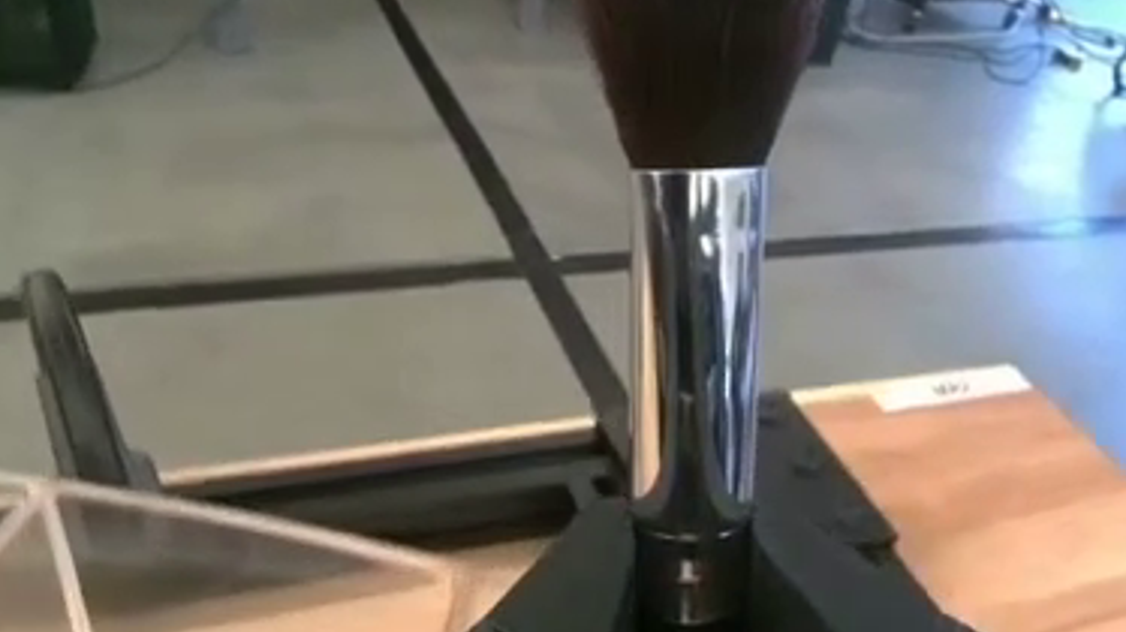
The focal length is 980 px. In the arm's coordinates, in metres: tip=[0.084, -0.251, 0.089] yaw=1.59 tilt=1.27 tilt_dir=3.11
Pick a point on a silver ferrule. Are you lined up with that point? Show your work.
Silver ferrule: pixel (693, 206)
Spot straight below the gripper: (686, 531)
Offset right in the image ≈ -0.008 m
Offset up in the image ≈ 0.005 m
Image right, in the arm's axes = (cos(yaw), sin(yaw)) = (cos(1.59), sin(1.59)) = (-0.019, 1.000)
Image up, in the arm's axes = (-sin(yaw), cos(yaw)) = (-1.000, -0.019)
Move = offset right × image right + offset up × image up = -0.008 × (-0.019, 1.000) + 0.005 × (-1.000, -0.019) = (-0.005, -0.008) m
New position = tip + move = (0.084, -0.251) + (-0.005, -0.008) = (0.079, -0.259) m
Length of the move = √((-0.005)² + (-0.008)²) = 0.009 m
Lined up (within 0.02 m)? 0.009 < 0.02, so yes
